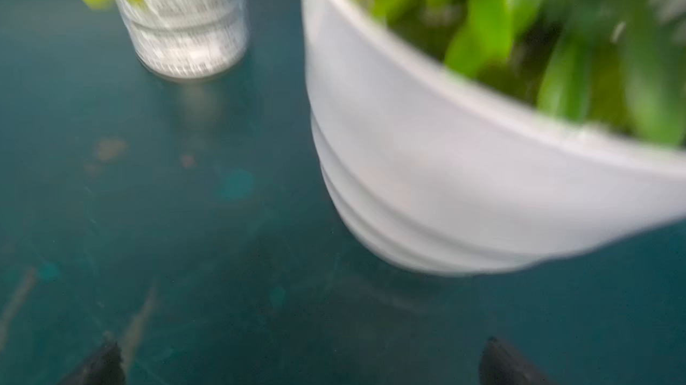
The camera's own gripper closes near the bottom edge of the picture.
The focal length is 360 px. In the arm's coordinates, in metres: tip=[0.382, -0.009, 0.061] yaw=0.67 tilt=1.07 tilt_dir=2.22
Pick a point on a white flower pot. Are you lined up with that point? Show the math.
White flower pot: pixel (417, 148)
Where the gripper would land if lowered straight down: (282, 382)
Offset right in the image ≈ 0.027 m
Offset up in the image ≈ 0.034 m
Image right, in the arm's axes = (cos(yaw), sin(yaw)) = (cos(0.67), sin(0.67)) = (0.784, 0.621)
Image up, in the arm's axes = (-sin(yaw), cos(yaw)) = (-0.621, 0.784)
Move = offset right × image right + offset up × image up = 0.027 × (0.784, 0.621) + 0.034 × (-0.621, 0.784) = (0.000, 0.043) m
Target = tip + move = (0.382, -0.009) + (0.000, 0.043) = (0.382, 0.034) m
Length of the move = √(0.000² + 0.043²) = 0.043 m
Lined up (within 0.02 m)? 0.043 ≥ 0.02, so no
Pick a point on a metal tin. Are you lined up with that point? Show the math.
Metal tin: pixel (189, 8)
Where the gripper would land if lowered straight down: (282, 382)
Offset right in the image ≈ -0.049 m
Offset up in the image ≈ 0.151 m
Image right, in the arm's axes = (cos(yaw), sin(yaw)) = (cos(0.67), sin(0.67)) = (0.784, 0.621)
Image up, in the arm's axes = (-sin(yaw), cos(yaw)) = (-0.621, 0.784)
Move = offset right × image right + offset up × image up = -0.049 × (0.784, 0.621) + 0.151 × (-0.621, 0.784) = (-0.132, 0.088) m
Target = tip + move = (0.382, -0.009) + (-0.132, 0.088) = (0.250, 0.079) m
Length of the move = √((-0.132)² + 0.088²) = 0.159 m
Lined up (within 0.02 m)? 0.159 ≥ 0.02, so no
